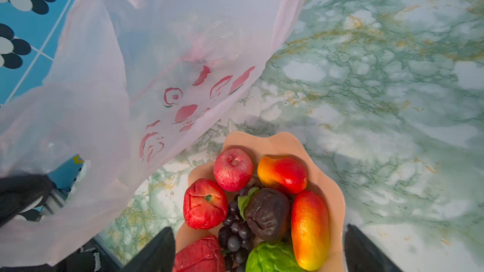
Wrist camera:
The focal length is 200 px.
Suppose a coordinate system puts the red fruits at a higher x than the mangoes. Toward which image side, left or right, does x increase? Left
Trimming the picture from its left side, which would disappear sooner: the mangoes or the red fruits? The red fruits
